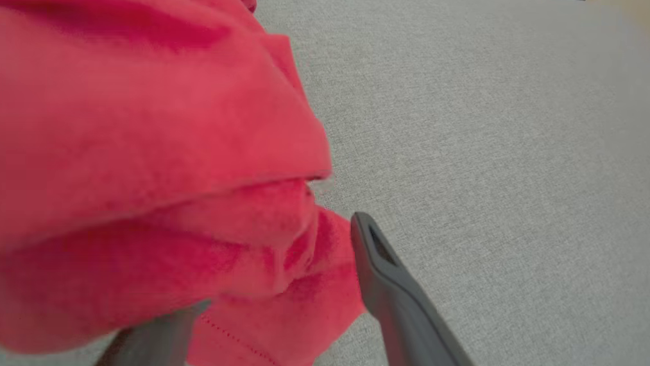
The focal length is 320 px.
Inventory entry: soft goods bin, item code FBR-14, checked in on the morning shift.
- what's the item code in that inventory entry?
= FBR-14
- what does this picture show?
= A wrist-camera view of dark gripper fingers at a bunched-up red cloth against a grey textured surface.
- What's the range from the camera to the spot at (417, 311)? Give it in inches. Number only.
= 2.8
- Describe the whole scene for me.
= A crumpled piece of soft red fabric fills the left side of the view, with a line of stitching visible near the bottom. Two dark gripper fingers reach in from the bottom edge, one of them partly hidden by the fabric. Behind it all is a plain grey textured surface.
